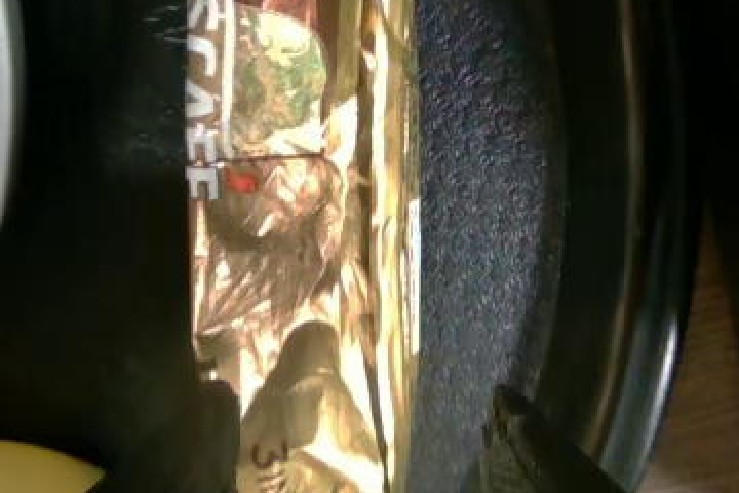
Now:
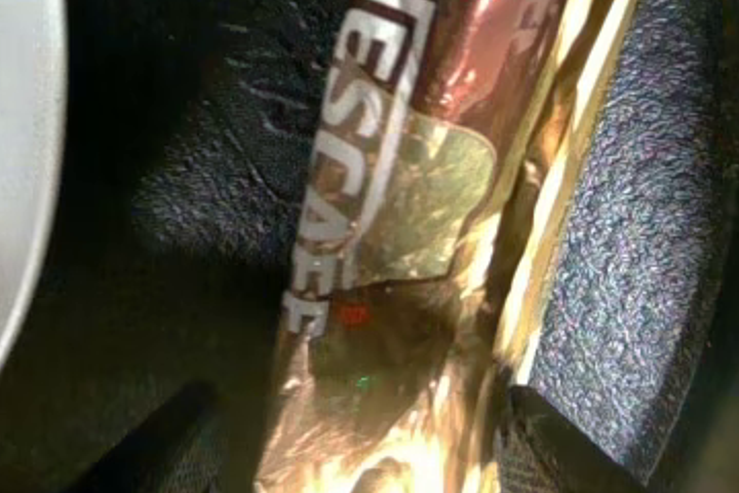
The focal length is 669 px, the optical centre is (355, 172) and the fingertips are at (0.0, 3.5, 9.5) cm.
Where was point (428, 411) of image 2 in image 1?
[335, 282]
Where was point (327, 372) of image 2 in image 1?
[230, 230]
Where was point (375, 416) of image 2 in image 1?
[287, 282]
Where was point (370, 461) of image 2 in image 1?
[293, 323]
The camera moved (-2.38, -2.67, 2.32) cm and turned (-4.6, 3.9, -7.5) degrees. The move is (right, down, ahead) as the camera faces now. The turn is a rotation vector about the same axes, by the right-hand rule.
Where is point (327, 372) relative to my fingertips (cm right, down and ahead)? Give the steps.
Match in image 1: (230, 230)
Lens distortion: small
With the camera's turn undone = (230, 230) rotated by (4.6, -3.9, 7.5) degrees = (180, 157)
Shift in y = 157 - 372 = -215 px
Pixels from centre = 157 - 172 = -15 px
Depth = (focal length × move down - pixels from centre × move ahead) / shift = (669 × (-2.67) - (-15) × 2.32) / (-215) = (-1786.23 - (-34.8)) / (-215) = -1751.43 / (-215) = 8.1 cm
Right of the camera = (x - centre x) × depth / focal length = (327 - 355) × 8.1 / 669 = -0.3 cm
Down from the camera = (y - centre y) × depth / focal length = (372 - 172) × 8.1 / 669 = 2.4 cm
From the fingertips = (right, down, depth) - fingertips = (-0.3, 2.4, 8.1) - (0.0, 3.5, 9.5) = (-0.3, -1.1, -1.4) cm
Would the fingertips close on that exact spot? maybe
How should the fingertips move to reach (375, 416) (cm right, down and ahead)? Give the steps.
Match in image 1: (287, 282)
Lens distortion: small
With the camera's turn undone = (287, 282) rotated by (4.6, -3.9, 7.5) degrees = (231, 216)
Shift in y = 216 - 416 = -200 px
Pixels from centre = 216 - 172 = 44 px
Depth = (focal length × move down - pixels from centre × move ahead) / shift = (669 × (-2.67) - 44 × 2.32) / (-200) = (-1786.23 - 102.08) / (-200) = -1888.31 / (-200) = 9.4 cm
Right of the camera = (x - centre x) × depth / focal length = (375 - 355) × 9.4 / 669 = 0.3 cm
Down from the camera = (y - centre y) × depth / focal length = (416 - 172) × 9.4 / 669 = 3.4 cm
From the fingertips = (right, down, depth) - fingertips = (0.3, 3.4, 9.4) - (0.0, 3.5, 9.5) = (0.3, -0.1, -0.1) cm
Would the fingertips close on that exact spot? yes
